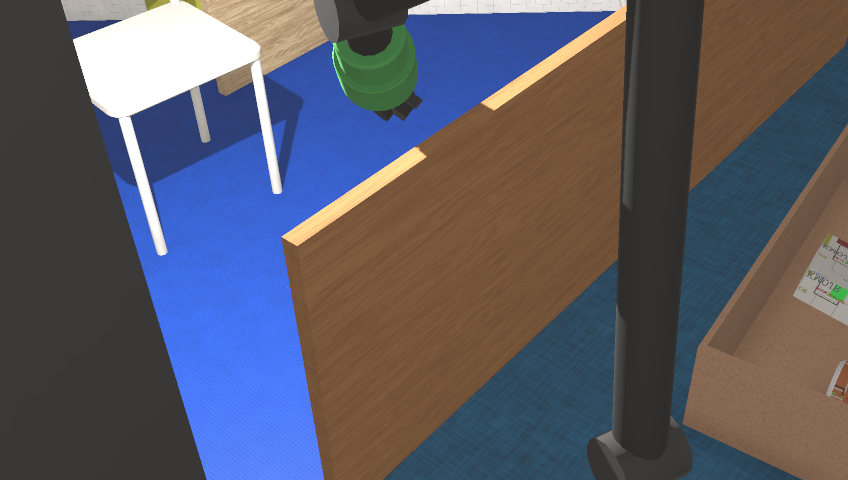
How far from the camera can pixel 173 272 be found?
8.240 ft

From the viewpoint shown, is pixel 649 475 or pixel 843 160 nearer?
pixel 649 475

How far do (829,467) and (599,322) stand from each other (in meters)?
0.313

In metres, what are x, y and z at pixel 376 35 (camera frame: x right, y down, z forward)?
(-0.042, -0.182, 0.856)

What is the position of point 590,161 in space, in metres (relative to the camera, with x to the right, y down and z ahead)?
(0.204, -0.096, 1.181)

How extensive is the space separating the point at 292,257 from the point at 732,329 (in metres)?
0.512

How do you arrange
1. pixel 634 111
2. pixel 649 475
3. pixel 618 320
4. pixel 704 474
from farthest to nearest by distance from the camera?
pixel 704 474 > pixel 649 475 > pixel 618 320 > pixel 634 111

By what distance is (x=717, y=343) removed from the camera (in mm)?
1011

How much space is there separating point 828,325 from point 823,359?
2.32 inches

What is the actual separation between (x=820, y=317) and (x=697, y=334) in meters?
0.152

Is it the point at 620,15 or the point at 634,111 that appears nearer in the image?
the point at 634,111

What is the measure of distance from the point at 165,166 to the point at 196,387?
923 mm

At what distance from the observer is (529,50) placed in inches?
131.56

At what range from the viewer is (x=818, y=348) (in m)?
1.118

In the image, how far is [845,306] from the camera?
3.240 feet

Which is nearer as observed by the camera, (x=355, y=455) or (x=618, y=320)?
(x=618, y=320)

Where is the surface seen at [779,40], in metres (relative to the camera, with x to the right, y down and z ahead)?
(0.565, -0.317, 1.529)

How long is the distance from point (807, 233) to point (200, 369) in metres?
1.450

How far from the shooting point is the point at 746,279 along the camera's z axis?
3.421 ft

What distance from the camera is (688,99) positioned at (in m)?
0.599

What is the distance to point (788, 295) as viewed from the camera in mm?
1188

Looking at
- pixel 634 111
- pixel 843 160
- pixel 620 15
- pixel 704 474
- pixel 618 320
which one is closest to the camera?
pixel 634 111

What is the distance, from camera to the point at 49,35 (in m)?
1.267
